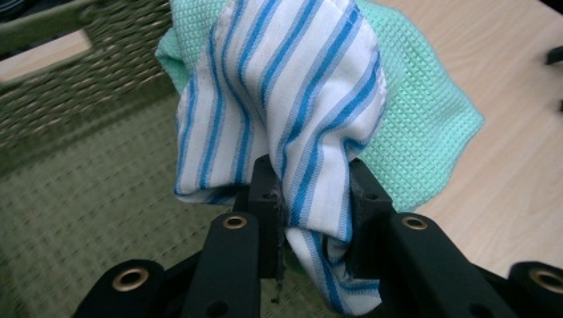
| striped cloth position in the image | x=279, y=111 |
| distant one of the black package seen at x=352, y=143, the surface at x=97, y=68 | not visible |
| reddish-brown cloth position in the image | no reddish-brown cloth in this image |
